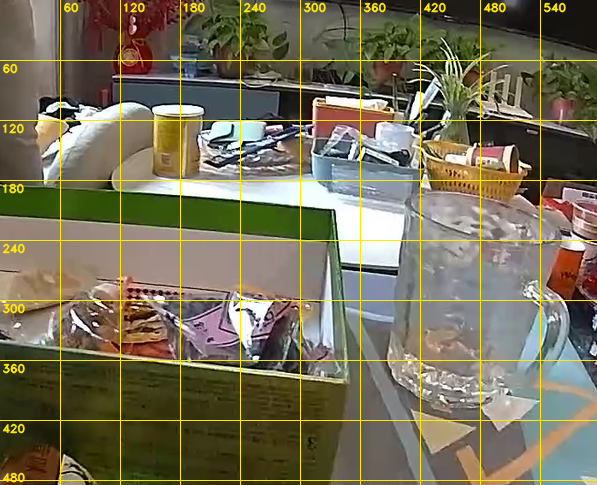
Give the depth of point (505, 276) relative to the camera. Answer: Approx. 30.0 centimetres.
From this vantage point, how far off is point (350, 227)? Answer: Approx. 88.9 centimetres.
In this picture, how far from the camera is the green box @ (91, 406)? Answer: Approx. 22.8 centimetres.
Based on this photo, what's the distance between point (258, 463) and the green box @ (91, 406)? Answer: Approx. 6.8 centimetres.
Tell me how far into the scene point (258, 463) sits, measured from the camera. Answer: Approx. 23.4 centimetres.
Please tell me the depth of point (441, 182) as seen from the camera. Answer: Approx. 105.6 centimetres.
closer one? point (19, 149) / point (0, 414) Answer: Point (0, 414).
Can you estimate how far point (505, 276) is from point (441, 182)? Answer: Approx. 77.7 centimetres.
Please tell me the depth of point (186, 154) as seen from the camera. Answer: Approx. 105.1 centimetres.
